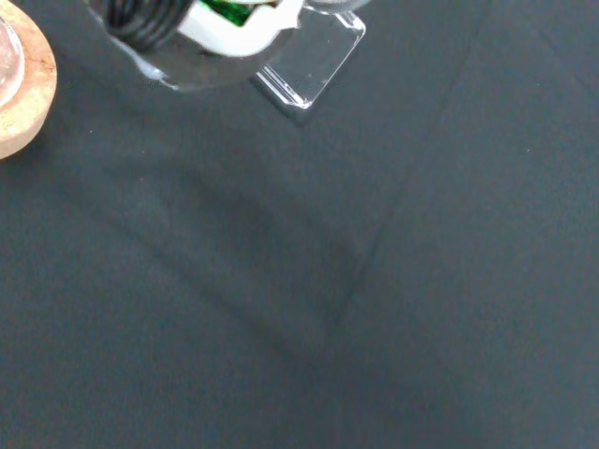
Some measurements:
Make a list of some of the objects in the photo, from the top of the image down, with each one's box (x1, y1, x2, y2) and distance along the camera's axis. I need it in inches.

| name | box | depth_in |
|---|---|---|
| round cork coaster | [0, 0, 57, 159] | 10.3 |
| clear glass | [255, 7, 366, 113] | 15.1 |
| clear glass | [0, 17, 24, 107] | 10.2 |

